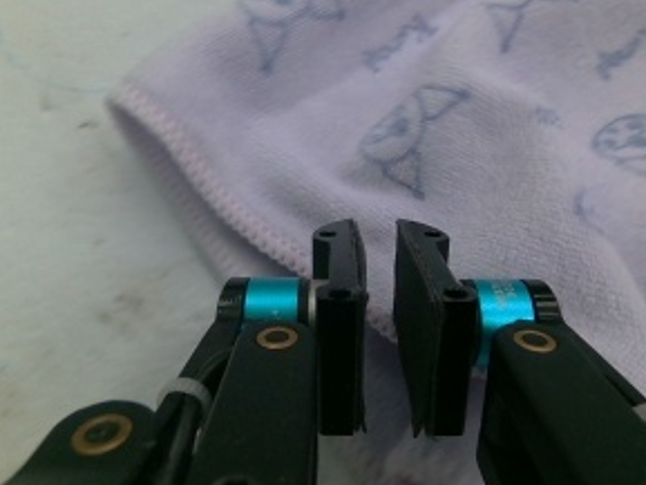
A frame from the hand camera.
[request] How far is the spot at (162, 255) from me, looking through this camera in centimetres?
[reply] Somewhere near 12.3 centimetres.
[request] Please tell me the depth of the spot at (164, 271) as seen from the camera. Answer in centimetres.
[reply] It's 12.2 centimetres away.
[request] Say the depth of the spot at (372, 130). Answer in centimetres.
[reply] 12.2 centimetres or so.
